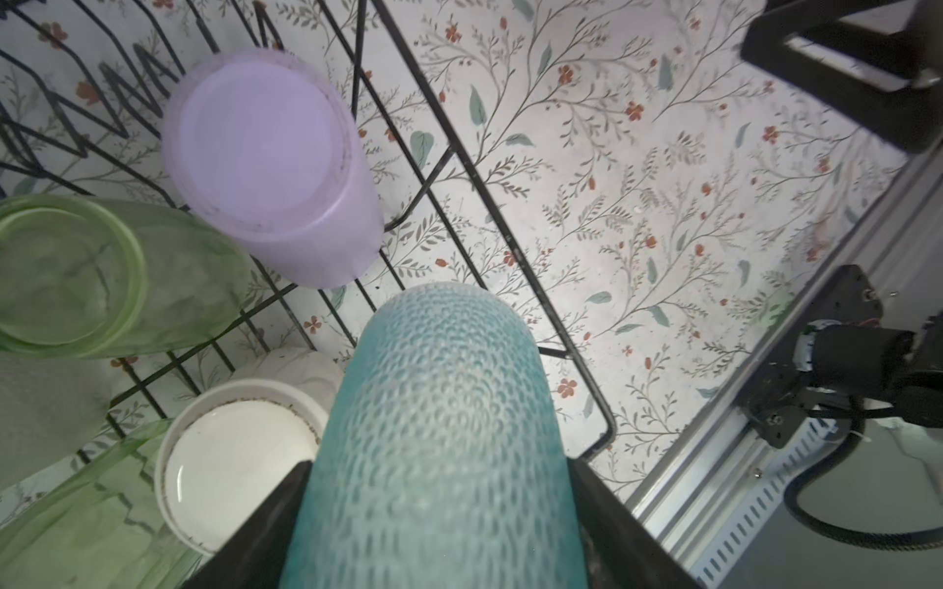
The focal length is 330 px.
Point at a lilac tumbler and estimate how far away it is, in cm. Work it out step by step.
Pixel: (263, 154)
Opposite edges: (229, 236), (335, 90)
Span in pixels = √((335 - 229)² + (236 - 90)²) = 180 px
Actual span ≈ 5.8 cm
Depth = focal length · actual span / span in pixels = 330 · 5.8 / 180 = 10.6 cm
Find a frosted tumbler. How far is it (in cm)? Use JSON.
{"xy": [123, 279], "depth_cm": 14.4}
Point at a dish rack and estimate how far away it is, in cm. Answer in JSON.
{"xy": [142, 66], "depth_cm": 23.5}
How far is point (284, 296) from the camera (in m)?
0.254
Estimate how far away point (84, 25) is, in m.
0.228
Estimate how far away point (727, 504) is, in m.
0.334
